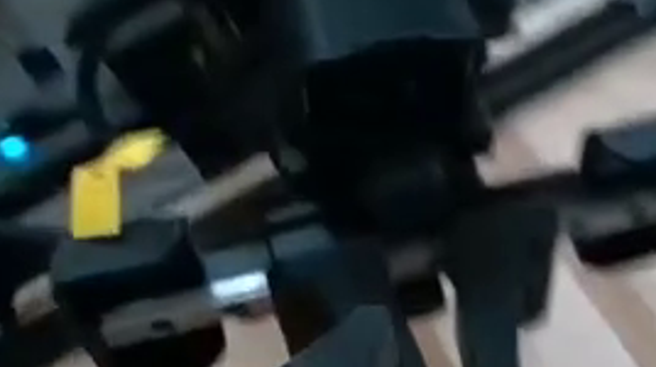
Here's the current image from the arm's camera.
| depth reading for pixel (642, 221) | 9 in |
| est. distance pixel (642, 221) to pixel (18, 360) | 26 in |
| dist pixel (588, 20) to pixel (510, 77) | 4 in |
